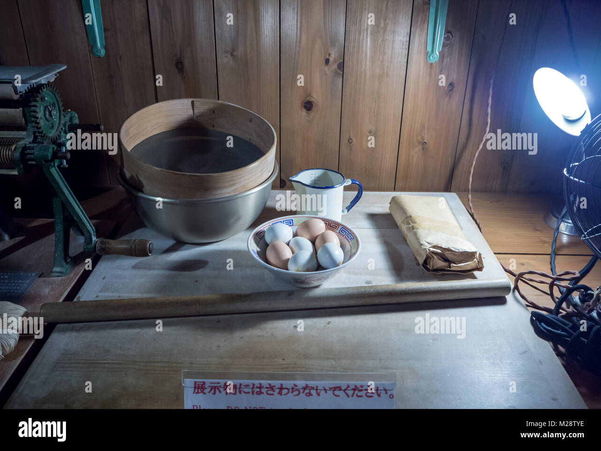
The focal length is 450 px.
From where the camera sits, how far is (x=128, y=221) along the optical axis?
44.9 inches

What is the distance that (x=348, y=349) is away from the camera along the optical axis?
2.46 feet

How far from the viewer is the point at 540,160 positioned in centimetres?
132

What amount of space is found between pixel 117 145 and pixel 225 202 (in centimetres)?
60

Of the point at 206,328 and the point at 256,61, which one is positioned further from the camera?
the point at 256,61

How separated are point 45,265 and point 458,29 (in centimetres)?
114

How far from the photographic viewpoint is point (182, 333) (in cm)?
78

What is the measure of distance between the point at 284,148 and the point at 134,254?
22.5 inches

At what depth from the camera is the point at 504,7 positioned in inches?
44.4

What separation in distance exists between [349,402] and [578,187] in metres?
0.61

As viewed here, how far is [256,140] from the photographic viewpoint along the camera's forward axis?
1.09 metres

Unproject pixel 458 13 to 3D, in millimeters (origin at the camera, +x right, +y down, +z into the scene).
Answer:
(402, -537, 1135)

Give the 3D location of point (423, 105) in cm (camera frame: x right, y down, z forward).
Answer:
(34, -33, 125)

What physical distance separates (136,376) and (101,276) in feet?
0.96

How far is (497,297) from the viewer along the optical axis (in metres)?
0.88

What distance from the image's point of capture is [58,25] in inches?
44.6

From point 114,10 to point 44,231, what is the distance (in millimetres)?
576

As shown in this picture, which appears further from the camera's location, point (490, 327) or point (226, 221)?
point (226, 221)

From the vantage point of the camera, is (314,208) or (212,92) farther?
(212,92)

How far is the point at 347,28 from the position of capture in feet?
3.78

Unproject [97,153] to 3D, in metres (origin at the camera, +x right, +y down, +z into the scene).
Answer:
(-0.59, -0.21, 1.30)
